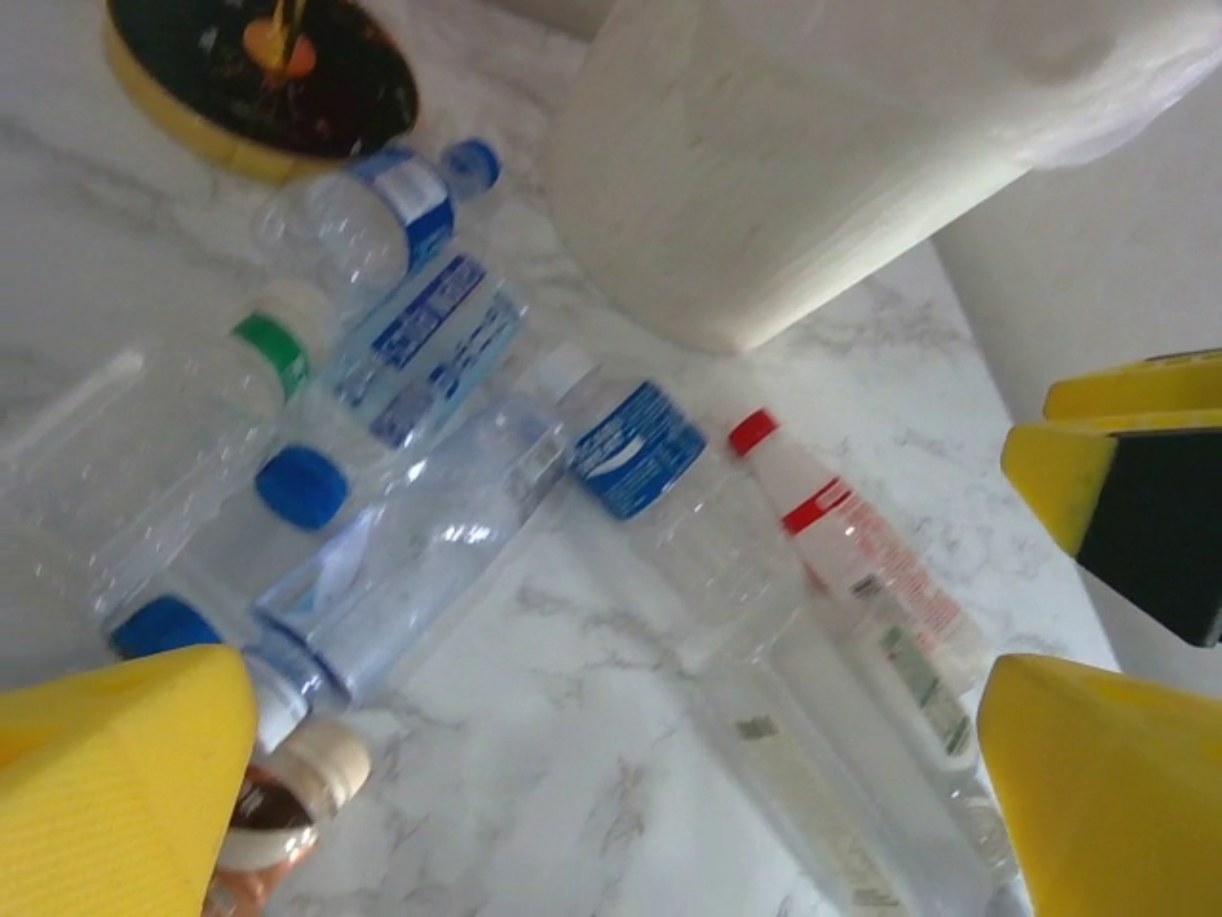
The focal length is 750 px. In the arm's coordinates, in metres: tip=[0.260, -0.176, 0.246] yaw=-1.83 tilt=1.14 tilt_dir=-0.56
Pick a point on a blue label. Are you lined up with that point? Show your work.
Blue label: at (631, 459)
Spot straight below the gripper: (282, 805)
Offset right in the picture: about 0.121 m
Offset up in the picture: about 0.160 m
Picture right, in the arm's axes = (cos(yaw), sin(yaw)) = (cos(-1.83), sin(-1.83)) = (-0.256, -0.967)
Picture up, in the arm's axes = (-sin(yaw), cos(yaw)) = (0.967, -0.256)
Move = offset right * picture right + offset up * picture up = 0.121 * (-0.256, -0.967) + 0.160 * (0.967, -0.256) = (0.124, -0.158) m
Target = tip + move = (0.260, -0.176) + (0.124, -0.158) = (0.384, -0.334) m
Length of the move = sqrt(0.124^2 + (-0.158)^2) = 0.201 m
Lined up (within 0.02 m)? 0.201 >= 0.02, so no
